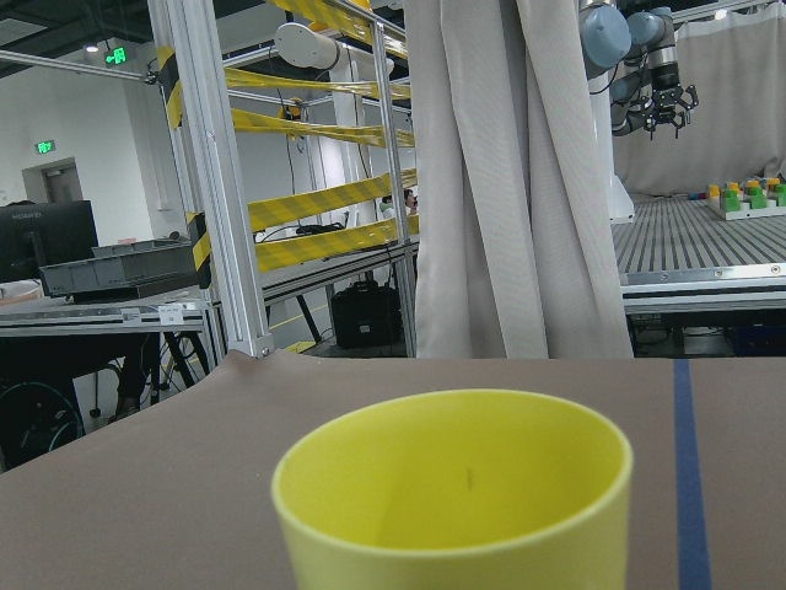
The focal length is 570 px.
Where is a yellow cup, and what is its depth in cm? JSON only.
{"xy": [468, 488], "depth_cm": 15.2}
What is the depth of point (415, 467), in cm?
14.9
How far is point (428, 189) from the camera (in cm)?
101.6
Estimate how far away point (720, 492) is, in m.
0.25
